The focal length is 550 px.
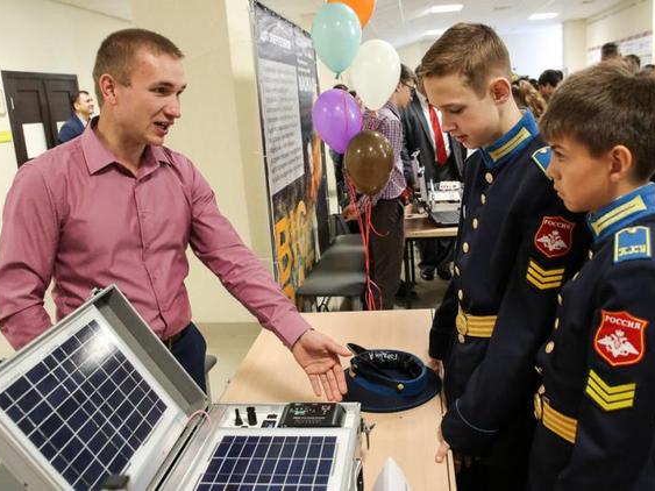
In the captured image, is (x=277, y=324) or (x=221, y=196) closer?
(x=277, y=324)

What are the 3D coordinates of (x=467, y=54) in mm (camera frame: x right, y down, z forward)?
(303, -415, 1173)

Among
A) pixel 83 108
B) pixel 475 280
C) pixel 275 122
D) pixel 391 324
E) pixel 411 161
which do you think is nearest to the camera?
pixel 475 280

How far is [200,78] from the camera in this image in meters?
3.17

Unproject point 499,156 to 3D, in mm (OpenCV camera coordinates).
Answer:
(379, -195, 1186)

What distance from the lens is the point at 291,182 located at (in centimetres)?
333

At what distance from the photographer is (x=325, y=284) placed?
3140 mm

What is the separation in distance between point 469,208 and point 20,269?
1.08m

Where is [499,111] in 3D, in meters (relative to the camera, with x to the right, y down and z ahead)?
(0.38, -0.30, 1.19)

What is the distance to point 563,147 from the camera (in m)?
0.94

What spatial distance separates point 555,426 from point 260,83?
2.19 meters

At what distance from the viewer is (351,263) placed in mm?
3500

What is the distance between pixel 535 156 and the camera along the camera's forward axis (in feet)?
3.58

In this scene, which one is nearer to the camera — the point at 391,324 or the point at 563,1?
the point at 391,324

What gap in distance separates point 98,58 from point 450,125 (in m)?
0.94

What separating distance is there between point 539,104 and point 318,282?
2.12 metres

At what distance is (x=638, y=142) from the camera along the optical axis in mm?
893

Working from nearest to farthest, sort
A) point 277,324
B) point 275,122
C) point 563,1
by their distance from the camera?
point 277,324 → point 275,122 → point 563,1

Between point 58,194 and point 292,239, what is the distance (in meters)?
2.01

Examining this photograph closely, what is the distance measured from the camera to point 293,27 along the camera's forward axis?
3.55 metres

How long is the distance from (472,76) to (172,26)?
2.42 metres

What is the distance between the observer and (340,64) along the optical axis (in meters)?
2.98

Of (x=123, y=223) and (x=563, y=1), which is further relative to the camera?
(x=563, y=1)
